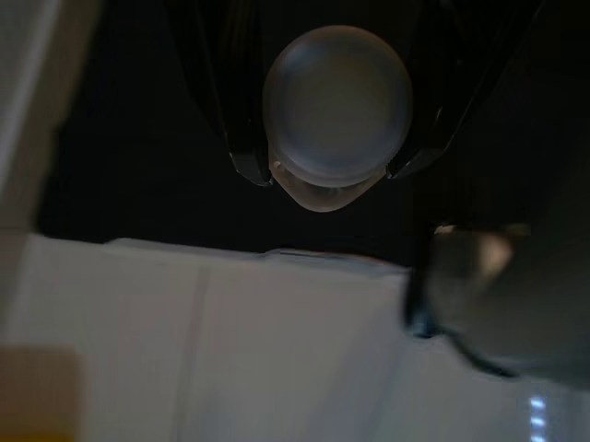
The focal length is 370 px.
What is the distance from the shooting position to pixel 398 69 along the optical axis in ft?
0.259

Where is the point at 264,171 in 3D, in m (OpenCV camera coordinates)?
(-0.008, -0.014, 0.094)

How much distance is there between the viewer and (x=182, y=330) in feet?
1.954

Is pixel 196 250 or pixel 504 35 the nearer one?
pixel 504 35

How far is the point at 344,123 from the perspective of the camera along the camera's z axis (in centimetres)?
8.1

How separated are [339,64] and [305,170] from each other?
0.081 ft

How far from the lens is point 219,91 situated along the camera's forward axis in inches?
2.76

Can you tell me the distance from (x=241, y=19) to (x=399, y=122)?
39mm

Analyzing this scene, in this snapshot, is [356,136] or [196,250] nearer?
[356,136]

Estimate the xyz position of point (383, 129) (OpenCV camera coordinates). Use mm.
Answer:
(20, -22, 81)

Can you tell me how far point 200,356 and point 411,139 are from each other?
0.590 meters

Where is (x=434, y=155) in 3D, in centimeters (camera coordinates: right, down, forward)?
(3.3, -1.7, 8.5)

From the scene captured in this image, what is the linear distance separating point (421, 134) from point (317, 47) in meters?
0.030

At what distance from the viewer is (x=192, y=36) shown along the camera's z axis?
65 mm

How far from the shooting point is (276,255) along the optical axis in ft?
1.950

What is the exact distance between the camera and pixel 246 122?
7.6cm

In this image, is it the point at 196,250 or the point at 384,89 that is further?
the point at 196,250

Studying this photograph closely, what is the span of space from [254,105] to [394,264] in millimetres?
523

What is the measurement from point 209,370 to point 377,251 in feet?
1.092

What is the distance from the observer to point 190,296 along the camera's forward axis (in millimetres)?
598

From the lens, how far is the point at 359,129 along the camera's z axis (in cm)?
8.2
